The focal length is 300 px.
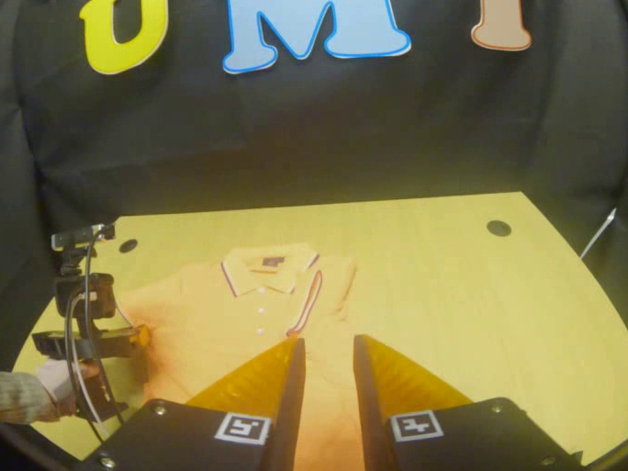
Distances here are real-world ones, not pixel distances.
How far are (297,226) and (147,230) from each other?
0.40m

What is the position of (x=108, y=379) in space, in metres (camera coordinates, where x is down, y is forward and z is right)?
(0.262, 0.321, -0.320)

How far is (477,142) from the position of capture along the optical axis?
538 millimetres

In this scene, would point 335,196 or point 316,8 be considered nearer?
point 316,8

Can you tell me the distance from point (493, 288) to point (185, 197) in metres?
0.70

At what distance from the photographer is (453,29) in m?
0.37

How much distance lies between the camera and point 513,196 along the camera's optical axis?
609 mm

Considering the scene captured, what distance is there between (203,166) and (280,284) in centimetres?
36.3

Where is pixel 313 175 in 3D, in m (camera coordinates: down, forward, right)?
(-0.148, 0.634, -0.001)

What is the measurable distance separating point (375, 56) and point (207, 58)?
1.061 ft

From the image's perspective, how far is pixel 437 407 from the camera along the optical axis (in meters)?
0.08

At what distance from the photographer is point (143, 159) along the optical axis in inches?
23.80

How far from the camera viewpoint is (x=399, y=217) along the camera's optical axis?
611 millimetres

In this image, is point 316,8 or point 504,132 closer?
point 316,8

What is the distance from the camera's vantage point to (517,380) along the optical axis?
0.26 m

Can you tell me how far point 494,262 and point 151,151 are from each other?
0.77 m

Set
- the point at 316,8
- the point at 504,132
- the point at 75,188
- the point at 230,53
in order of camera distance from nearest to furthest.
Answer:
1. the point at 316,8
2. the point at 230,53
3. the point at 504,132
4. the point at 75,188

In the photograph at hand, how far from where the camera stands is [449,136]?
1.760ft

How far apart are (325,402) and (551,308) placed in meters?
0.36

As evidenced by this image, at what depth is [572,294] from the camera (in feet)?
1.10

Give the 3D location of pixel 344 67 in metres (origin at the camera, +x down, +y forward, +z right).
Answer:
(-0.344, 0.452, 0.053)

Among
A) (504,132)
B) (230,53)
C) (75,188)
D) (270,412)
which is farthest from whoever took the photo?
(75,188)
